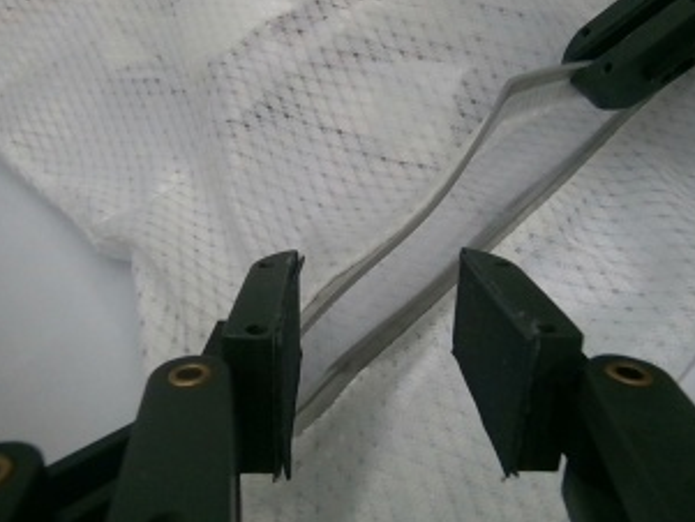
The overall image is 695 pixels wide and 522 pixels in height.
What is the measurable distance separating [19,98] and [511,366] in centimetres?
27.4

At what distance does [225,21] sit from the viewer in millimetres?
222

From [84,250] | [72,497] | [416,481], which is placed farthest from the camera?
[84,250]

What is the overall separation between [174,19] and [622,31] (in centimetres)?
19.5

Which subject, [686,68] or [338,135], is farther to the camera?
[338,135]

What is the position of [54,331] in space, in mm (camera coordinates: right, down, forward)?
(-110, 26, 182)

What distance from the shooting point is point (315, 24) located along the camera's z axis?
0.692 feet

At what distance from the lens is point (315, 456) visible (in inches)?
5.68

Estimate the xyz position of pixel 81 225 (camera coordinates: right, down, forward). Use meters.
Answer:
(-0.113, -0.015, 0.209)

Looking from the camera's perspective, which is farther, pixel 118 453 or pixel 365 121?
pixel 365 121

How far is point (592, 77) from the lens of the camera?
171mm

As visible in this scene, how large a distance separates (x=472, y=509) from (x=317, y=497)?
4.1 cm

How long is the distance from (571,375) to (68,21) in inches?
11.26

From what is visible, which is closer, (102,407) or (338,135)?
(102,407)

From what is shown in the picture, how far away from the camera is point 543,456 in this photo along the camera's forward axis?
0.255 ft

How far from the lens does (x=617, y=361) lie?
72 millimetres

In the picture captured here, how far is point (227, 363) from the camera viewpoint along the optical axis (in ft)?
0.248

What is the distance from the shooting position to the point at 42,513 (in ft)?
0.184

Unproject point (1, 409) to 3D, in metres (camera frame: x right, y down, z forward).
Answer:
(-0.119, 0.051, 0.166)

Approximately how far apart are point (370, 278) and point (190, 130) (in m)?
0.113

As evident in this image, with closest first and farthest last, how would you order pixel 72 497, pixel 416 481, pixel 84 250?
pixel 72 497 < pixel 416 481 < pixel 84 250

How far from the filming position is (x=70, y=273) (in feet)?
0.649

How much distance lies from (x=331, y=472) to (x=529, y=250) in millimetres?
101
